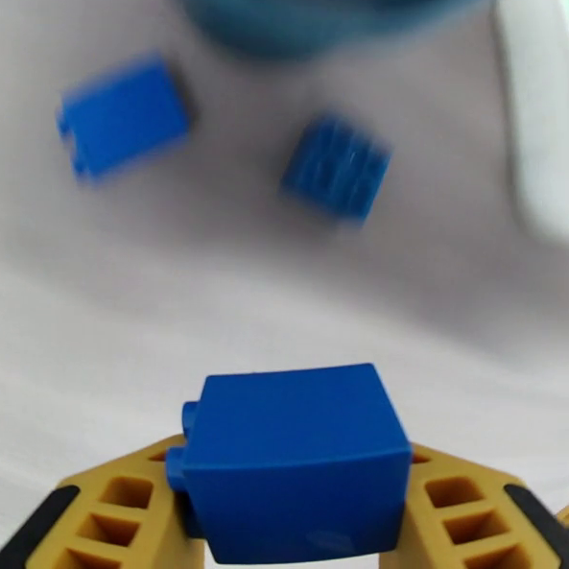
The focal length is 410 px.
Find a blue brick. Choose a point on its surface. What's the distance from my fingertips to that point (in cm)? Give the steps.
Where the fingertips would meet: at (286, 467), depth ≈ 9.0 cm
Blue brick: at (336, 171), depth ≈ 14.6 cm
Ahead = object depth − fingertip depth = 14.6 − 9.0 = 5.6 cm
Right of the fingertips ≈ 2.0 cm
Down from the fingertips ≈ -8.5 cm
Total distance = √(ahead² + right² + down²) = √(5.6² + 2.0² + (-8.5)²) = 10.4 cm
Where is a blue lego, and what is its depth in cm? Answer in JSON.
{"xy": [291, 468], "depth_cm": 5.8}
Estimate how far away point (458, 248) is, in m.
0.197
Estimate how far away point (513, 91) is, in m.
0.177
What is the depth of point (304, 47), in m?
0.155
